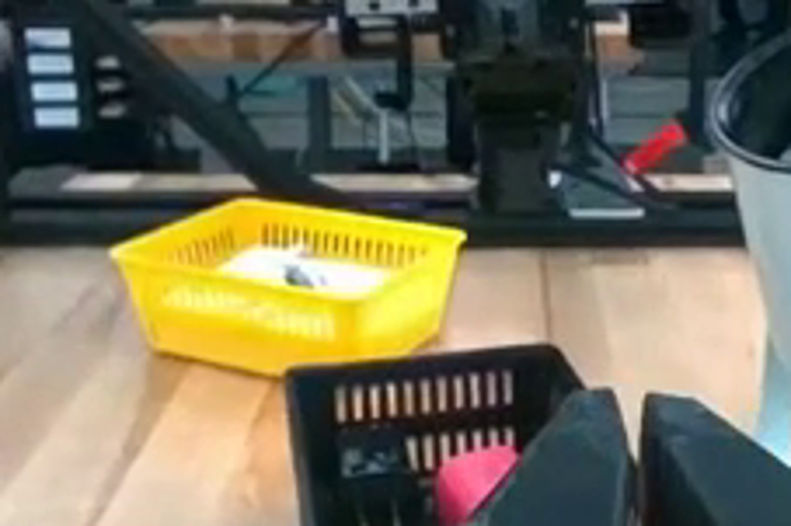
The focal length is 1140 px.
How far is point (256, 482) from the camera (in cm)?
46.9
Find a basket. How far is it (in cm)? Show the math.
Location: (221, 318)
Endpoints: (121, 266), (441, 313)
Span in pixels = √((441 − 121)² + (313 − 266)²) = 323 px
True span ≈ 16.4 cm
Depth = focal length × true span / span in pixels = 1140 × 16.4 / 323 = 57.9 cm
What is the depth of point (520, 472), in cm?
8.7
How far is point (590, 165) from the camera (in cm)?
78.8
